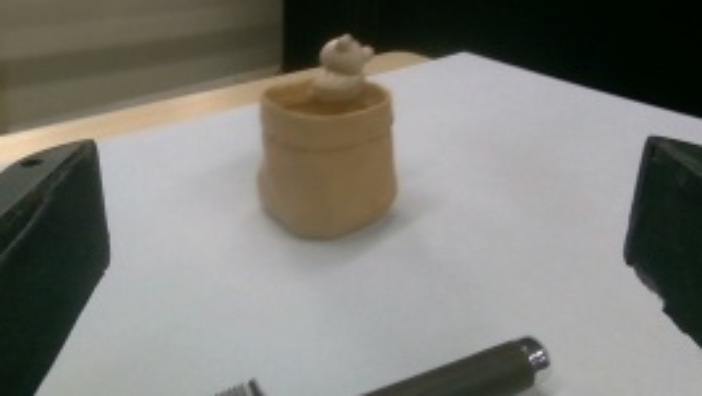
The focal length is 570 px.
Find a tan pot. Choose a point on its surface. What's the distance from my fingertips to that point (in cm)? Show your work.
Where the fingertips would meet: pixel (361, 158), depth: about 11.2 cm
Tan pot: pixel (326, 171), depth: about 30.4 cm
Ahead = object depth - fingertip depth = 30.4 - 11.2 = 19.2 cm
Right of the fingertips: about 0.0 cm
Down from the fingertips: about 1.8 cm
Total distance = sqrt(ahead^2 + right^2 + down^2) = sqrt(19.2^2 + 0.0^2 + 1.8^2) = 19.3 cm
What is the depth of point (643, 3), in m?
0.926
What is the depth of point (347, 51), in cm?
33.6
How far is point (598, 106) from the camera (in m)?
0.554
